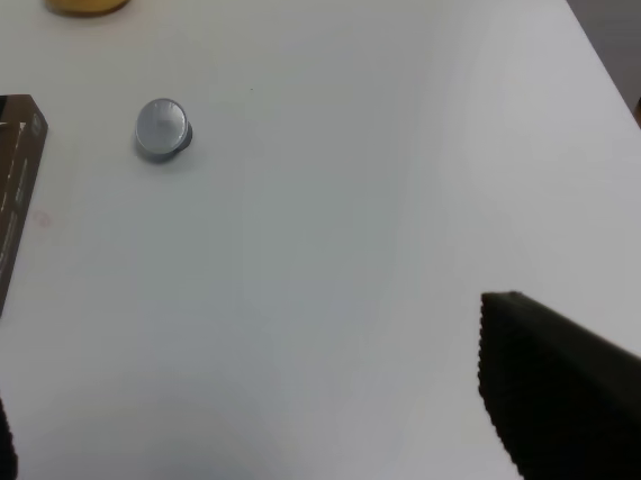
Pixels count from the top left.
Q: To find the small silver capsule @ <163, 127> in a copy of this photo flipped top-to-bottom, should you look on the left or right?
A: left
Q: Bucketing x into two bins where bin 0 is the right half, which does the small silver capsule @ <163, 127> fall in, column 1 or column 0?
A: column 1
